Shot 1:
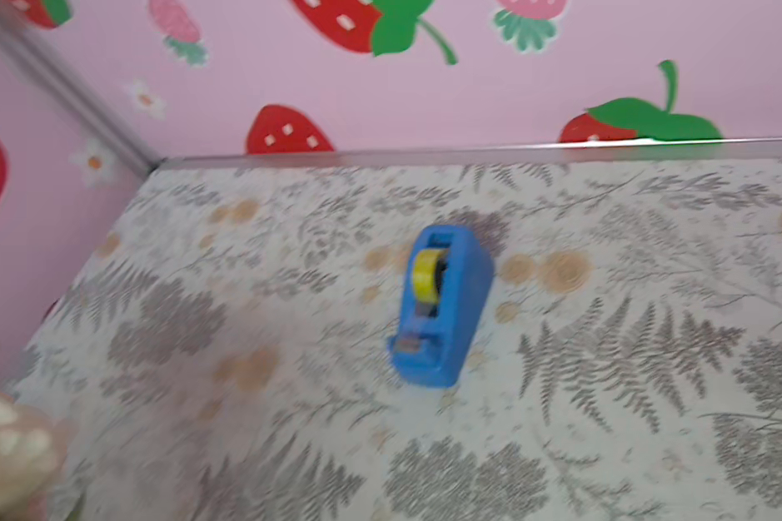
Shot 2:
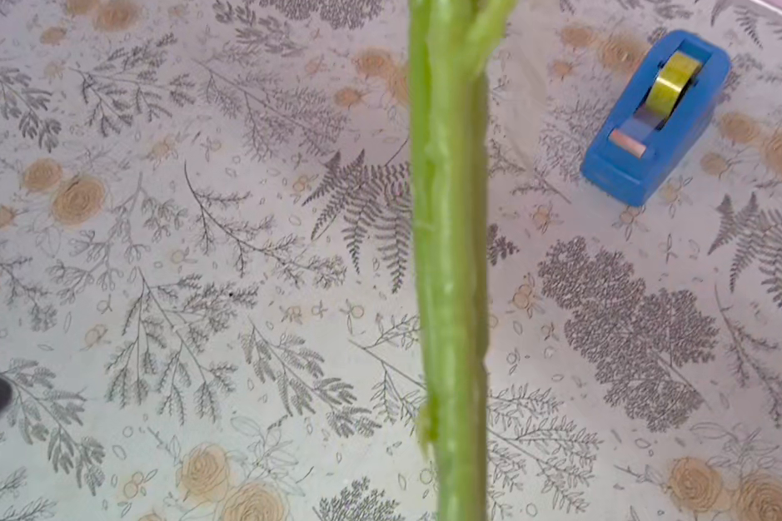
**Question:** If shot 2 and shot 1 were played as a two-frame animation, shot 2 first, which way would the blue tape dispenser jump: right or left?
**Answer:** left

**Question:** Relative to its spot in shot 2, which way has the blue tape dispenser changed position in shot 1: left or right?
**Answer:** left

